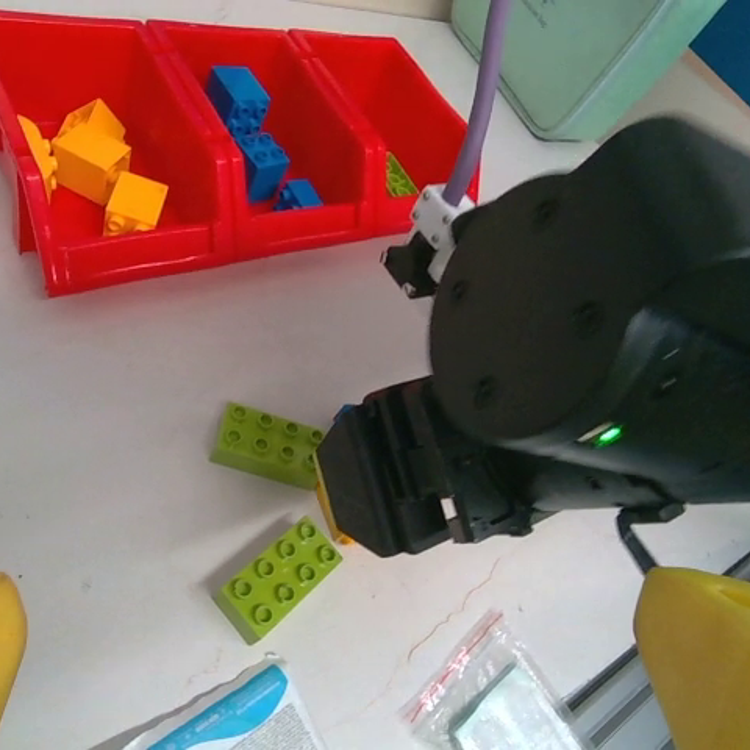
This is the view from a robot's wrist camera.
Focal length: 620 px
- If a perception system reported the blue bricks at pixel (247,125)'s side relative to the gripper in the camera view with left and right swapped by a bug, which side would it report, left or right?
1. left
2. right
- 2
- If you cropped inward from the left edge of this photo, which would be cut off first, the yellow bricks at pixel (96,157) or the blue bricks at pixel (247,125)?
1. the blue bricks
2. the yellow bricks
- 2
- Which way does the yellow bricks at pixel (96,157) travel if it's shoved inward, toward the photo's middle, right or left?
1. left
2. right
- 2
